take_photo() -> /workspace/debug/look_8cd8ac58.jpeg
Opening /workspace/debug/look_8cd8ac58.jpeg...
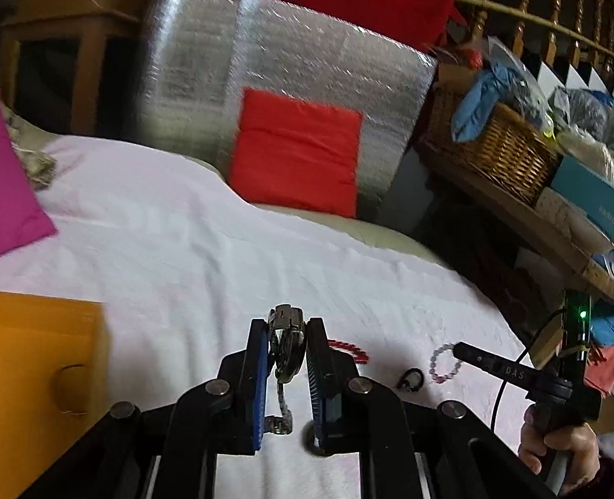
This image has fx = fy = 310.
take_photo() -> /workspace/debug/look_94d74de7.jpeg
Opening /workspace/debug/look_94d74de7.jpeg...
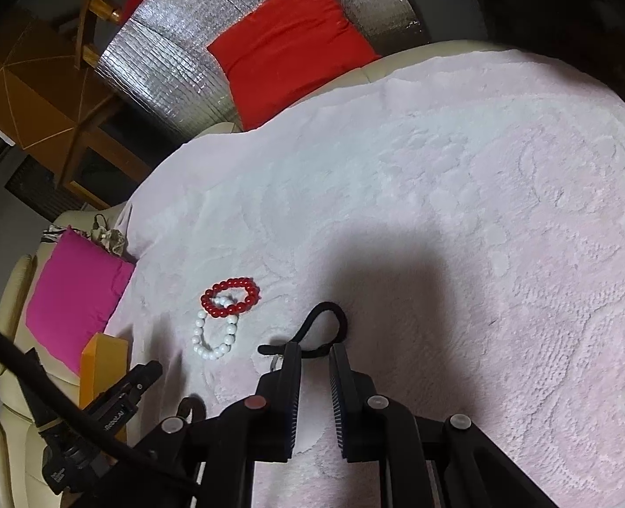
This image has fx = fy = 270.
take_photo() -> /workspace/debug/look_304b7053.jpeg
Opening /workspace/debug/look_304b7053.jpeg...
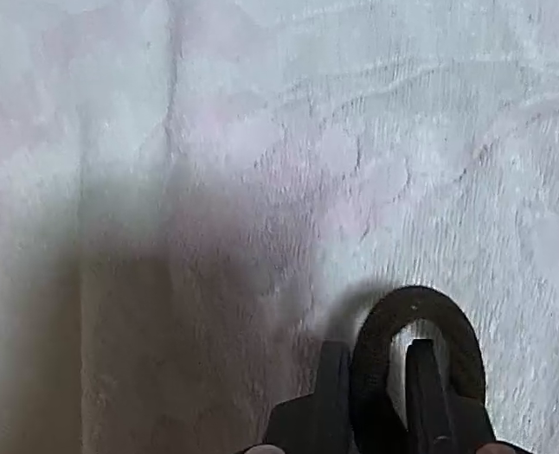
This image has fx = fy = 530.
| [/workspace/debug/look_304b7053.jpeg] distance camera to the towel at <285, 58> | 211 mm |
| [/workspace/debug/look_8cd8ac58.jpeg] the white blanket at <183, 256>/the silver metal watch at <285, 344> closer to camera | The silver metal watch |
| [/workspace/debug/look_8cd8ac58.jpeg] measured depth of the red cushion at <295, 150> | 900 mm |
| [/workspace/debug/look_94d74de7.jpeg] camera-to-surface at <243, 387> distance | 197 mm |
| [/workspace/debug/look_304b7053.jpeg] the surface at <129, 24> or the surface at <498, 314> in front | The surface at <498, 314> |
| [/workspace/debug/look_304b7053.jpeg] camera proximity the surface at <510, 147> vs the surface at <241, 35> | The surface at <510, 147> |
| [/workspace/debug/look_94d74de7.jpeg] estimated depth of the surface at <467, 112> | 212 mm |
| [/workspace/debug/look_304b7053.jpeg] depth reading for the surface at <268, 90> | 201 mm |
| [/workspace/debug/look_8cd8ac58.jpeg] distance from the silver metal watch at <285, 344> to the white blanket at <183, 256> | 428 mm |
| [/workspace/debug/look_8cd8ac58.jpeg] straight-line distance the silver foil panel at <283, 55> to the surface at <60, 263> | 893 mm |
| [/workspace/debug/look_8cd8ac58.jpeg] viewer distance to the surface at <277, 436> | 277 mm |
